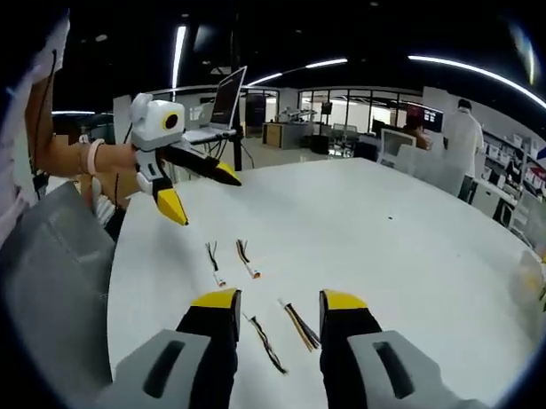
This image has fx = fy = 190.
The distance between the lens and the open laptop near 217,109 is 72.8 centimeters.
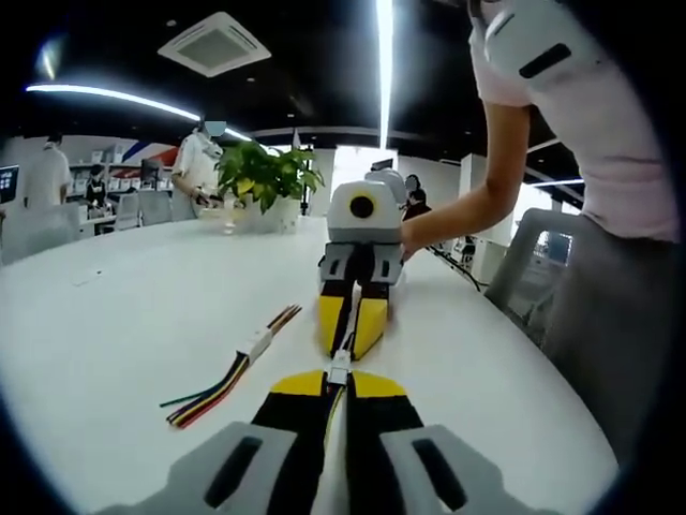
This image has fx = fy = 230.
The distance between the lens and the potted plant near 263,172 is 61.4 centimeters.
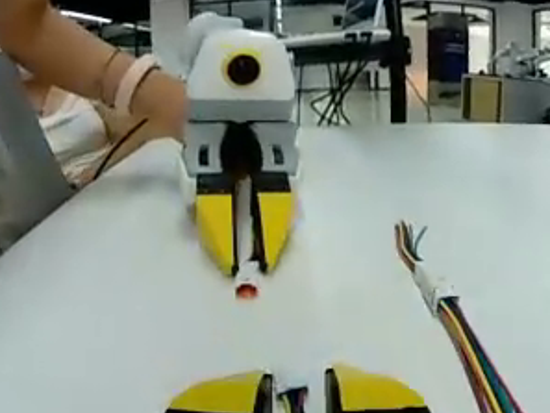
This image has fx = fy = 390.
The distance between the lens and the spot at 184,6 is 508.3 centimeters.
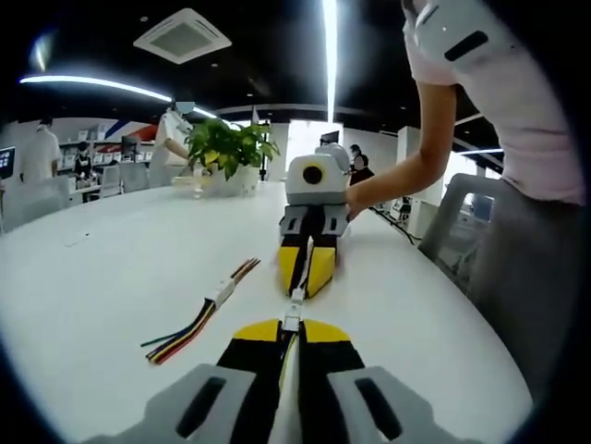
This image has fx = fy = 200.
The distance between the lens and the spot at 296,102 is 406.1 centimeters.
